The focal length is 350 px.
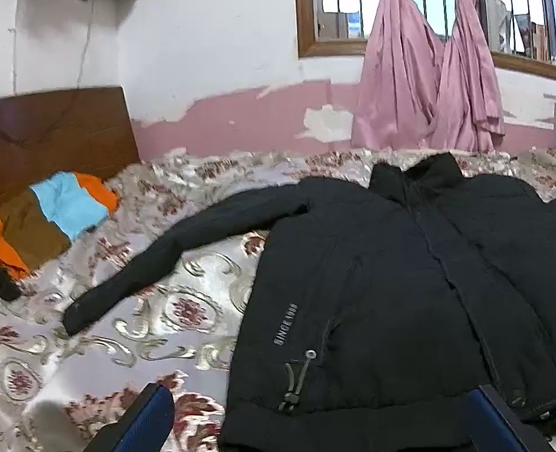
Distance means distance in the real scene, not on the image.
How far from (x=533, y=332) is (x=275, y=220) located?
0.390 m

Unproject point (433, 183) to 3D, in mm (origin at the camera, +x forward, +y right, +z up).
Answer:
(709, 333, 103)

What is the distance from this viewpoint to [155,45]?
1531 mm

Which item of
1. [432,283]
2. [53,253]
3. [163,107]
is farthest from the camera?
[163,107]

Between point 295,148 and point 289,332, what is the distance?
1359mm

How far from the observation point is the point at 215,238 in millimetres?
500

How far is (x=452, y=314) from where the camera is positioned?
0.282 meters

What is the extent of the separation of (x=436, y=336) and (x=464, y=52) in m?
1.496

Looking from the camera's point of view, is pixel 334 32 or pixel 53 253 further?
pixel 334 32

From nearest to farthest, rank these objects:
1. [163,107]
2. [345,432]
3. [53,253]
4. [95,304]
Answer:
[345,432], [95,304], [53,253], [163,107]

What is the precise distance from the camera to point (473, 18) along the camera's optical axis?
1.210 metres

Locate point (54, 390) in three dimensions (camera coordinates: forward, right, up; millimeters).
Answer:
(259, -221, -143)

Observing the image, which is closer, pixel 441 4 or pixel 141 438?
pixel 141 438

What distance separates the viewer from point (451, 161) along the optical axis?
69.5 cm

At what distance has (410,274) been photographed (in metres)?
0.360

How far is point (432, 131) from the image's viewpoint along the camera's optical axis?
140.2 cm

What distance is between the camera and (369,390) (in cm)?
24.4

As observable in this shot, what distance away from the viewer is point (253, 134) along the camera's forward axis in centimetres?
161.6

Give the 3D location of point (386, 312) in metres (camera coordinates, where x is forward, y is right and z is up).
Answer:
(0.310, 0.101, -0.079)

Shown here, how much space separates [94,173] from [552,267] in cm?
149.0

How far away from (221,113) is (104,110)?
0.550m

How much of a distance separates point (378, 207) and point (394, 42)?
113.0 centimetres

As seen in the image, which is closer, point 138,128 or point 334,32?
point 334,32
